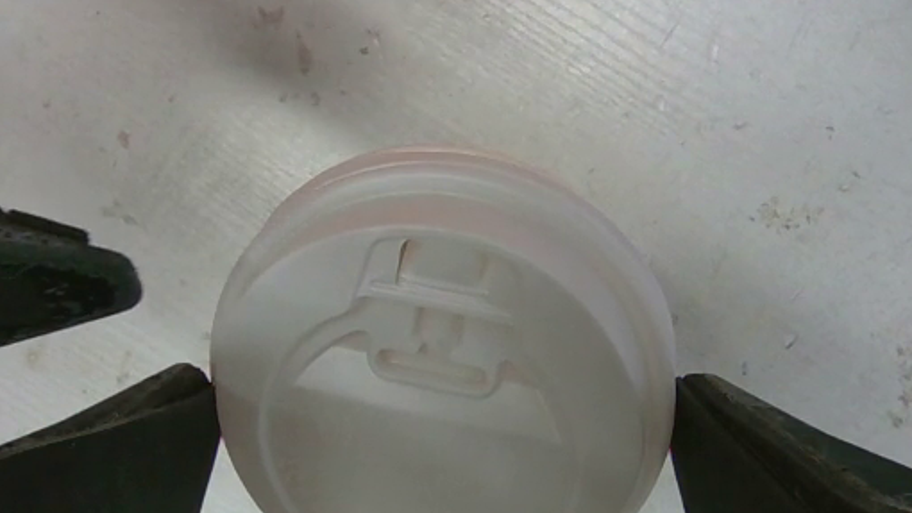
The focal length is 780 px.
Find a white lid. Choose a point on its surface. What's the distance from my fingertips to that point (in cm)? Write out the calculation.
Where the fingertips would meet: at (439, 383), depth ≈ 14.9 cm
White lid: at (442, 320), depth ≈ 12.7 cm
Ahead = object depth - fingertip depth = 12.7 - 14.9 = -2.2 cm
Right of the fingertips ≈ 0.1 cm
Down from the fingertips ≈ -1.3 cm
Distance = √(ahead² + right² + down²) = √((-2.2)² + 0.1² + (-1.3)²) = 2.6 cm
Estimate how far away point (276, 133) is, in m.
0.260
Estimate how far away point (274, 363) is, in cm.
13.4
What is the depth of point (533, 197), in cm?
12.9
